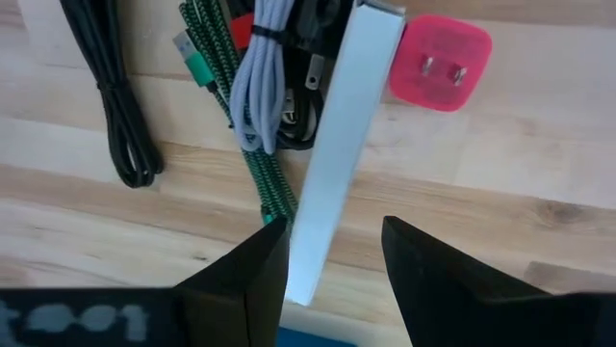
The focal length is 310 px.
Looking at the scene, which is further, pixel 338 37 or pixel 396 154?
pixel 396 154

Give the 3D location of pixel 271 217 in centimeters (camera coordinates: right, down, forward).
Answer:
(-2.5, 2.7, 20.9)

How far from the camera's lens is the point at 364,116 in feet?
0.312

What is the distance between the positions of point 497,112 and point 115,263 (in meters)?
0.335

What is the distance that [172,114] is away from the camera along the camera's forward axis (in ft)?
0.684

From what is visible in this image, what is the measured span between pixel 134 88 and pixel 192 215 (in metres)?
0.100

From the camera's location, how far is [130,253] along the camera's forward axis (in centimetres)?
28.3

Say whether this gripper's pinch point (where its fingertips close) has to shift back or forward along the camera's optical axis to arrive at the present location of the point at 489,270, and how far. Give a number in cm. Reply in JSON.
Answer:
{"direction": "back", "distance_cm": 4.2}

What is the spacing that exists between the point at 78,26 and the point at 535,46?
9.41 inches

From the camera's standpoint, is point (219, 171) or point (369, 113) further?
point (219, 171)

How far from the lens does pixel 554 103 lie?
0.155 metres

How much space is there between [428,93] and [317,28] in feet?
0.180

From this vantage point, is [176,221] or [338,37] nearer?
[338,37]

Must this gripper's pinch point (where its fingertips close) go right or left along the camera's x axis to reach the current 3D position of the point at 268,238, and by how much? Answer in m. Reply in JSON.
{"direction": "left", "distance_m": 0.022}

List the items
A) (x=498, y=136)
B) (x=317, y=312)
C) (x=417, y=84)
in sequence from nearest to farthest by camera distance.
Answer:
(x=417, y=84)
(x=498, y=136)
(x=317, y=312)

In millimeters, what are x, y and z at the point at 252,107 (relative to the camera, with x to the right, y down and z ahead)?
(-26, -31, 140)

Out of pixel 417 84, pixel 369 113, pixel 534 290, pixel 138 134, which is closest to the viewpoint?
pixel 534 290

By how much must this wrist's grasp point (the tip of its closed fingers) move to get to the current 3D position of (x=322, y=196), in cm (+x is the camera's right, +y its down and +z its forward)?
(-0.6, -1.2, 0.1)

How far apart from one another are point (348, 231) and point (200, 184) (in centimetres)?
11.3

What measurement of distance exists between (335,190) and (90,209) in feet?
0.843

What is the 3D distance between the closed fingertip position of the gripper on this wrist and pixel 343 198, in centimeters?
1.2

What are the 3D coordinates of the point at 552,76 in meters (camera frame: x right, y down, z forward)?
(0.119, -0.049, 0.150)

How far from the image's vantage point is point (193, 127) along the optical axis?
209 mm

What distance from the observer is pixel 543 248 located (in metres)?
0.190

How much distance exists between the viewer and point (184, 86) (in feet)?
0.647

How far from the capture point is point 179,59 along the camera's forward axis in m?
0.190

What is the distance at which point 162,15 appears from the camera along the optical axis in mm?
181
